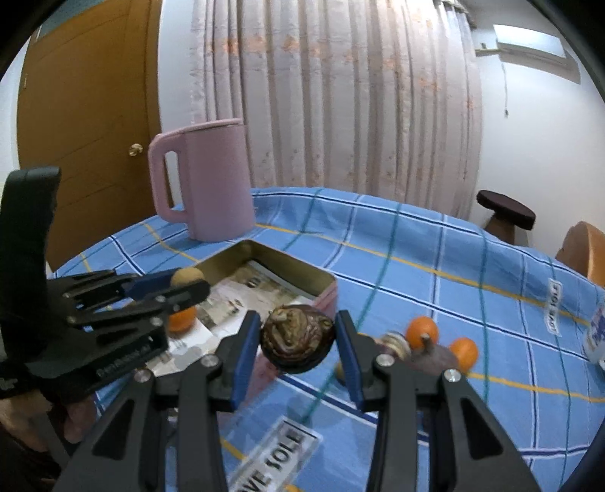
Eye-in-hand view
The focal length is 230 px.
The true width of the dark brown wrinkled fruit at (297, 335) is 0.035 meters.
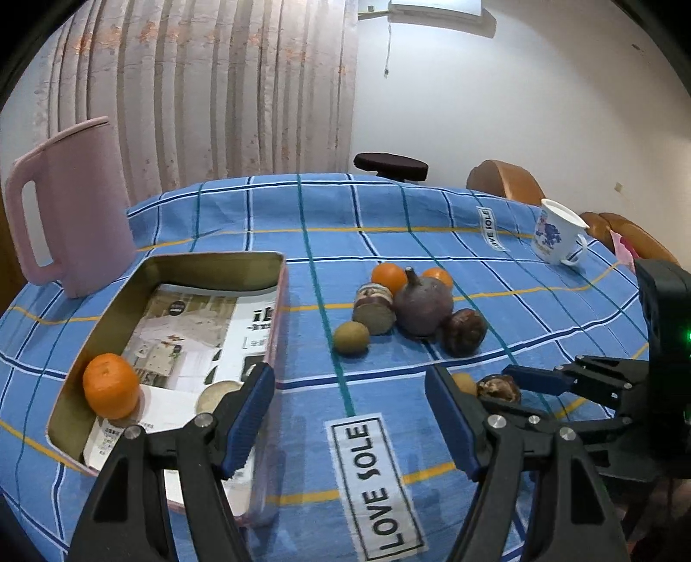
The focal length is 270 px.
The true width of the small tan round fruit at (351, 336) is 0.027 meters.
